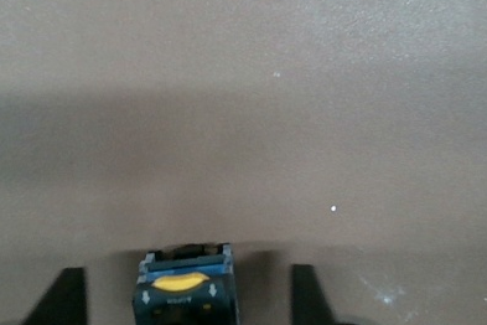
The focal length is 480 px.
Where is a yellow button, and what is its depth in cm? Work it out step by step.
Location: (179, 283)
Opposite edges: (153, 286), (208, 279)
Span in pixels = sqrt((208 - 153)**2 + (286 - 279)**2) = 55 px
Physical span ~ 1.6 cm
Distance from the camera = focal length * physical span / span in pixels = 480 * 1.6 / 55 = 14.0 cm
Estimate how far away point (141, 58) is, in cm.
16.2
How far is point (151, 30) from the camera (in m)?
0.161
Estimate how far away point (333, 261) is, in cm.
17.1
